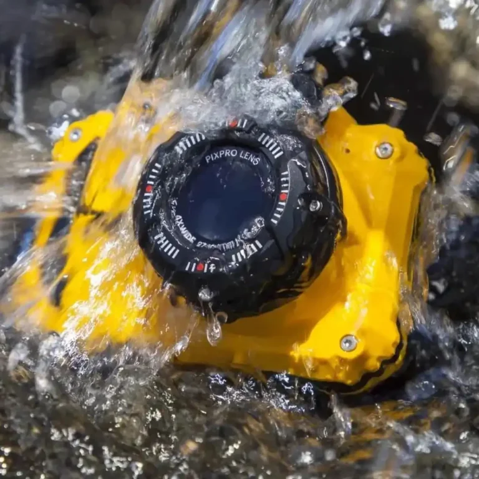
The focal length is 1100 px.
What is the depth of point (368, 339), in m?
0.304
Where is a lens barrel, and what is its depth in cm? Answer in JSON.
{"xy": [238, 216], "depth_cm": 28.3}
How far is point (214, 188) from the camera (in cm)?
28.7
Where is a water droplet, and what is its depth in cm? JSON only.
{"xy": [213, 330], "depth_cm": 30.4}
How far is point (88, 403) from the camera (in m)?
0.309
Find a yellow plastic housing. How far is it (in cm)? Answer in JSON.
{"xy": [277, 338], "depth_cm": 31.0}
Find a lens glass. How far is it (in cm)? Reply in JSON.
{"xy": [224, 194], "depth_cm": 28.6}
